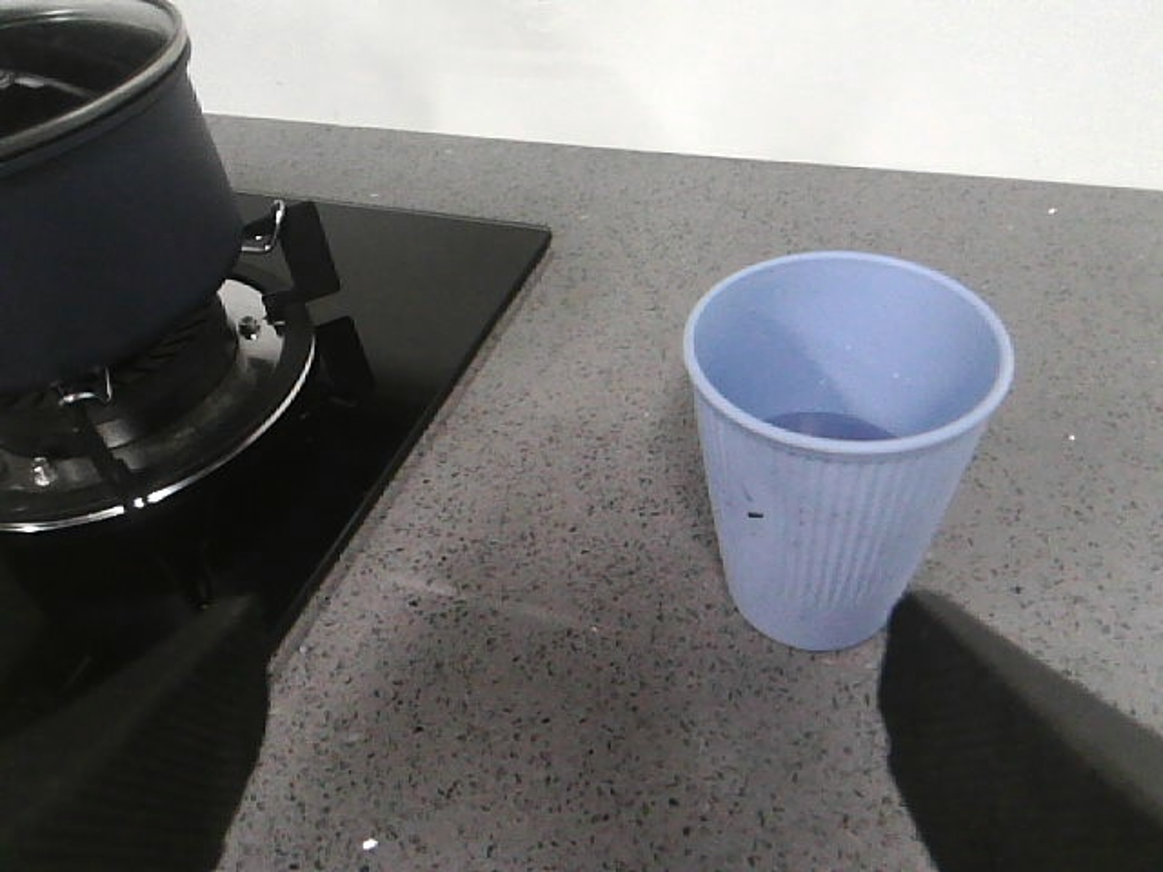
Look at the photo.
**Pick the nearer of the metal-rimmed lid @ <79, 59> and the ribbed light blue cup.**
ribbed light blue cup

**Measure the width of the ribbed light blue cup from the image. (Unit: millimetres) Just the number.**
76

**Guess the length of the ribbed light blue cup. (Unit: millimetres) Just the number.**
115

